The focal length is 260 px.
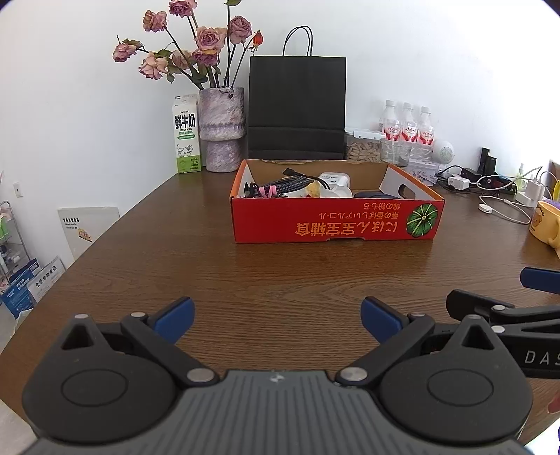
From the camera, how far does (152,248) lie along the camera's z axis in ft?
1.201

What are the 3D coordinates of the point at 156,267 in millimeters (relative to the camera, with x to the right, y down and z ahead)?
(-164, 44, 324)

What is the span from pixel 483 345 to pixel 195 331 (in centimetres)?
23.5

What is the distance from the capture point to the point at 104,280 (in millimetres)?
292

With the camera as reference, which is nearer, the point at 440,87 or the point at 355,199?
the point at 355,199

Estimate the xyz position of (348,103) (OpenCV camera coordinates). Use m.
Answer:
(0.213, -0.395, 0.699)

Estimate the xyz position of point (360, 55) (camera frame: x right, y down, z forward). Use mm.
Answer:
(247, -534, 620)

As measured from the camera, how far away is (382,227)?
36.8 cm

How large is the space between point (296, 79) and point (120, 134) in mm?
649

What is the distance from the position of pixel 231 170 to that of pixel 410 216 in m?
0.515

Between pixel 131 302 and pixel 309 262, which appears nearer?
pixel 131 302

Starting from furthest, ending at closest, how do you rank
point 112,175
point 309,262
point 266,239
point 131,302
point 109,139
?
point 112,175, point 109,139, point 266,239, point 309,262, point 131,302

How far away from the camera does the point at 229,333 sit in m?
0.235

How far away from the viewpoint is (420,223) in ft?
1.206

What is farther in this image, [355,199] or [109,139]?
[109,139]

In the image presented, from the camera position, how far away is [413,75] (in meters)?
0.627

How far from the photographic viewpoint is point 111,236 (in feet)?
1.303

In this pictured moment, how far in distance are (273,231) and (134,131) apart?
28.95 inches

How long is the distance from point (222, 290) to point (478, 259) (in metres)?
0.390

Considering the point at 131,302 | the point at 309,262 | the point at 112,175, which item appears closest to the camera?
the point at 131,302

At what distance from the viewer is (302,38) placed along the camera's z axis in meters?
0.607

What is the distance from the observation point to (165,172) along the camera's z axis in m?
0.838

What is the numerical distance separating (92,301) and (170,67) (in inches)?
22.77
